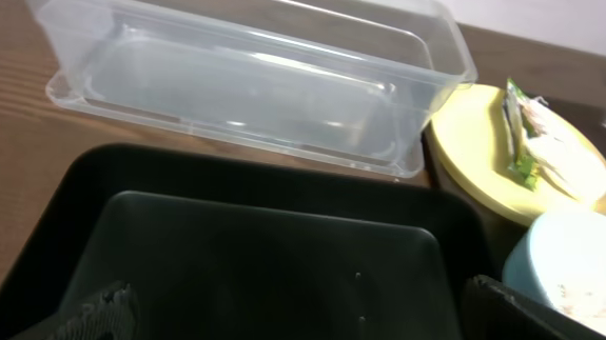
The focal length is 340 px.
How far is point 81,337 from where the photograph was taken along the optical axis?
0.243ft

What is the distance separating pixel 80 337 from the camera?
0.242ft

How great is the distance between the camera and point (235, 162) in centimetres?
23.0

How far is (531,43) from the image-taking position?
0.552 meters

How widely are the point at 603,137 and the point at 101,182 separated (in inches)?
20.90

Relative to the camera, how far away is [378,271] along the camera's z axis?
24.2 centimetres

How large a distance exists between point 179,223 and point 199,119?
0.100m

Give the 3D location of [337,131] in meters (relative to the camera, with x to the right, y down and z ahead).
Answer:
(0.029, -0.033, 0.292)

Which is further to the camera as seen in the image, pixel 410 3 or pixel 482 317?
pixel 410 3

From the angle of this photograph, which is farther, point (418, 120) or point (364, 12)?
point (364, 12)

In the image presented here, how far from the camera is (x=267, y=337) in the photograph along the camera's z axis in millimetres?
199

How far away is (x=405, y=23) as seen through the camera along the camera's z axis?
1.035 feet

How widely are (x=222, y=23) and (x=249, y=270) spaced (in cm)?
16.0

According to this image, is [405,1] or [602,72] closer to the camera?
[405,1]

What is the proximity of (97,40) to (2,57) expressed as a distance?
0.458 feet

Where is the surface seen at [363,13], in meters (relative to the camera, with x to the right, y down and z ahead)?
(0.056, -0.148, 0.325)

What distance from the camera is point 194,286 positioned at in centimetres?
20.9
